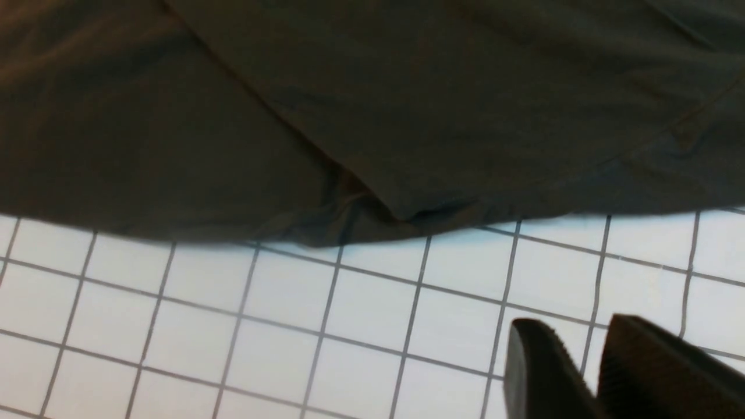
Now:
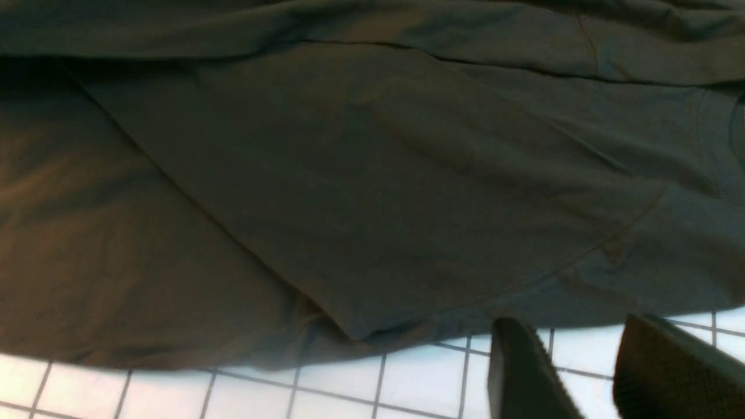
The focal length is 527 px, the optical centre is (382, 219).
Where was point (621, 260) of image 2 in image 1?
[693, 144]
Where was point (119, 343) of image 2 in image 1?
[161, 215]
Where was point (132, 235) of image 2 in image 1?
[169, 107]
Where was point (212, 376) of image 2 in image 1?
[255, 251]
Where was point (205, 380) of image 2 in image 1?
[249, 256]
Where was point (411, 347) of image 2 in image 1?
[457, 230]
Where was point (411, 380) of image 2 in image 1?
[456, 262]
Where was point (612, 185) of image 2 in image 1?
[692, 61]
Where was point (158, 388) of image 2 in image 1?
[202, 260]
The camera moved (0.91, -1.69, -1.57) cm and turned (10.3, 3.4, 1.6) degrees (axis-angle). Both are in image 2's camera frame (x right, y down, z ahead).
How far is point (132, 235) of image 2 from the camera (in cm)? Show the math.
Same point in image 1: (169, 107)
Lens distortion: small
Corrected for the turn = (169, 107) rotated by (-10.3, -3.4, -1.6) degrees = (135, 208)
Parallax in y = 208 - 235 = -27 px
Pixels from centre = 208 - 219 = -11 px
Depth = (focal length * move down - pixels from centre * move ahead) / parallax = (527 * (-1.69) - (-11) * (-1.57)) / (-27) = (-890.63 - 17.27) / (-27) = -907.9 / (-27) = 33.6 cm
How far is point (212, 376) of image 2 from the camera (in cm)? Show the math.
Same point in image 1: (255, 251)
Lens distortion: small
Corrected for the turn = (255, 251) rotated by (-10.3, -3.4, -1.6) degrees = (220, 354)
Parallax in y = 354 - 376 = -22 px
Pixels from centre = 354 - 219 = 135 px
Depth = (focal length * move down - pixels from centre * move ahead) / parallax = (527 * (-1.69) - 135 * (-1.57)) / (-22) = (-890.63 - (-211.95)) / (-22) = -678.68 / (-22) = 30.8 cm
